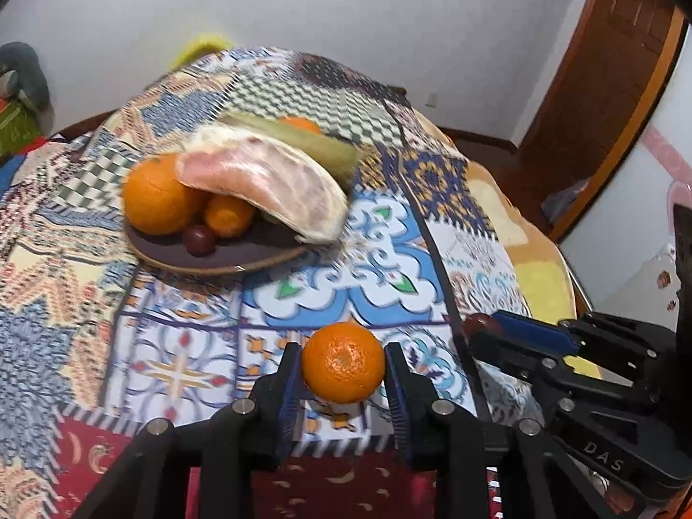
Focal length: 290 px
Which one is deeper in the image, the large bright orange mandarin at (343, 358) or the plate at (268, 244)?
the plate
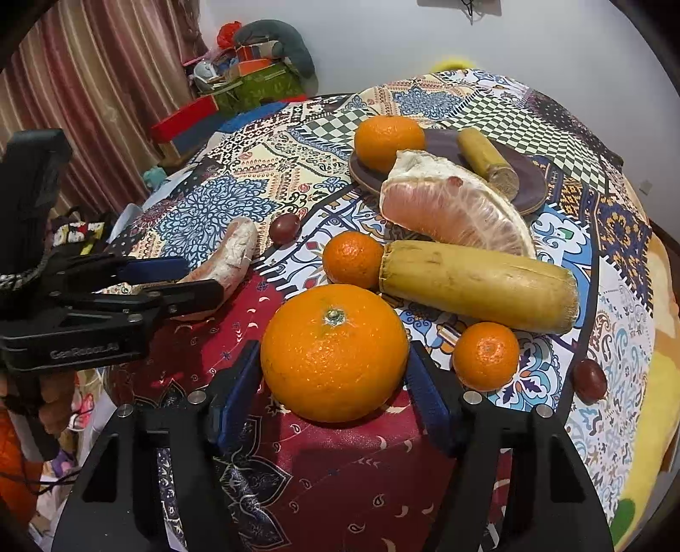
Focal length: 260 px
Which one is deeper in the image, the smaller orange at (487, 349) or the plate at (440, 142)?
the plate
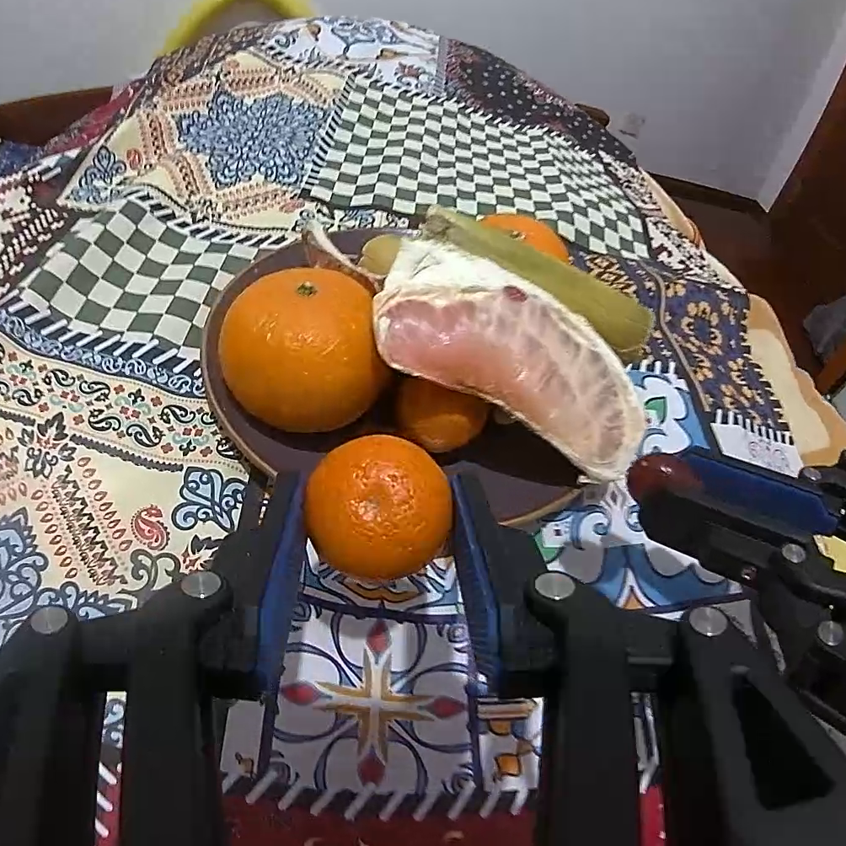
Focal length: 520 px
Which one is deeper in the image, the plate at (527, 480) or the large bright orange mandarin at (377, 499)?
the plate
